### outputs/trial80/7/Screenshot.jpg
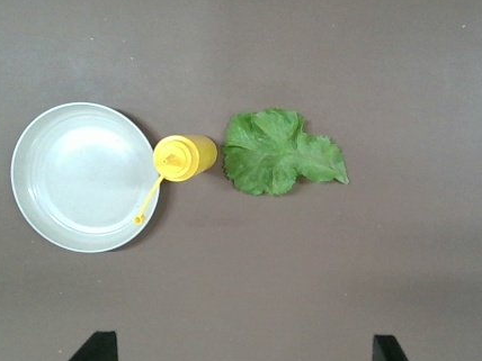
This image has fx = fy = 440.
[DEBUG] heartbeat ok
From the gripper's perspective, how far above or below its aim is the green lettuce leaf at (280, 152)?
Up by 5.7 centimetres
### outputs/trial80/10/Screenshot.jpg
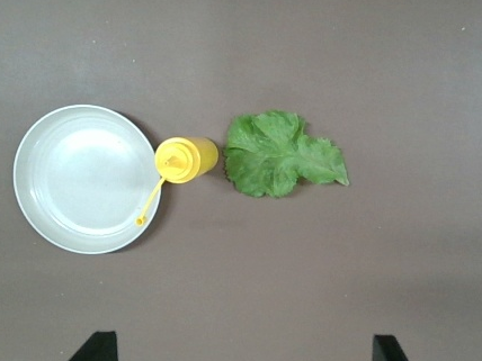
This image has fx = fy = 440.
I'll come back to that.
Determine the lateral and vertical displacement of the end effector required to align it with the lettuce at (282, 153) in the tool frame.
Right by 2.0 centimetres and up by 5.5 centimetres
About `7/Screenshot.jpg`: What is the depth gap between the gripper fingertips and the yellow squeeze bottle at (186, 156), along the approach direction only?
27.6 centimetres
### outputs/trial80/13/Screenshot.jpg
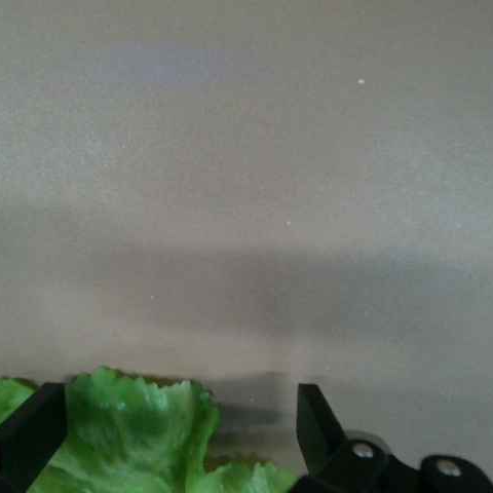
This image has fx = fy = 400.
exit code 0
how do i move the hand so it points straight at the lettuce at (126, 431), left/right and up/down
Left by 1.9 centimetres and down by 0.1 centimetres
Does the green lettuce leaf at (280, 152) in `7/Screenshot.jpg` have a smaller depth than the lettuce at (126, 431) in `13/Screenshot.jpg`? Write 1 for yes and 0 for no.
0
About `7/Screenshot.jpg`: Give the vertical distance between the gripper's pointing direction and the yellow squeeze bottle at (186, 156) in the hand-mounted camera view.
Up by 5.7 centimetres
